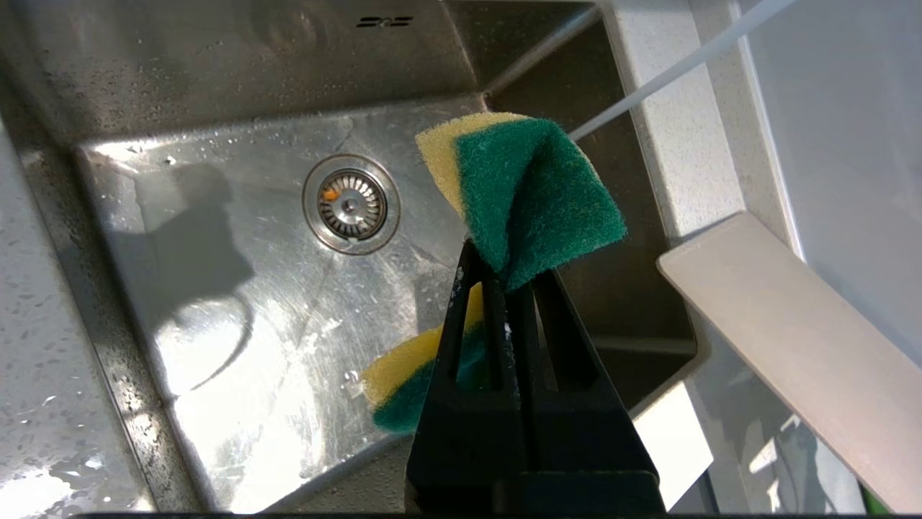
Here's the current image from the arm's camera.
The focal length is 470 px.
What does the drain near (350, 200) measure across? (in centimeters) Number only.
11.4
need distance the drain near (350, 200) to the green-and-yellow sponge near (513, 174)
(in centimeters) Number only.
46.1
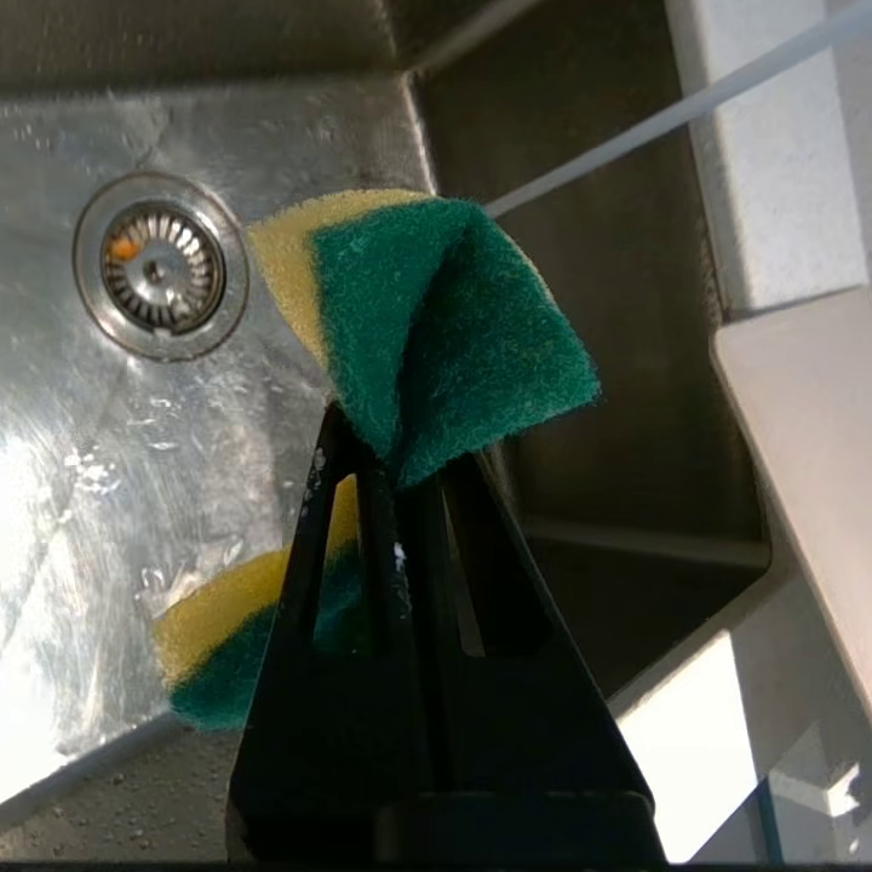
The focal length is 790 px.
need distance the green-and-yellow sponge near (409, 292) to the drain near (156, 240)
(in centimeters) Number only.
41.7
